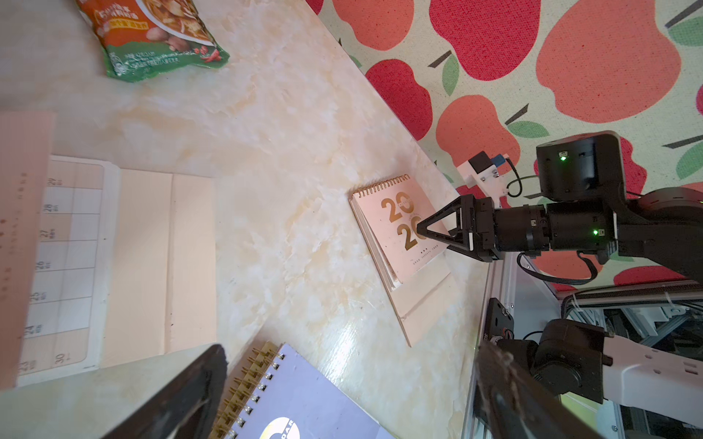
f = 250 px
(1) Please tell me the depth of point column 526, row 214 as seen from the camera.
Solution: 295 millimeters
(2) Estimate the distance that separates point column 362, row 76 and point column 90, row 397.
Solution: 522 millimeters
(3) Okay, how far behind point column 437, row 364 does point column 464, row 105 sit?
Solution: 138 millimeters
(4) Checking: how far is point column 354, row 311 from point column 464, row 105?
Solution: 434 millimeters
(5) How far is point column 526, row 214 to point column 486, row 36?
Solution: 306 millimeters
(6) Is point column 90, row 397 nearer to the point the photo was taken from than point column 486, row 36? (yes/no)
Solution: Yes
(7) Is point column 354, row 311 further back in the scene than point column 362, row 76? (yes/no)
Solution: No
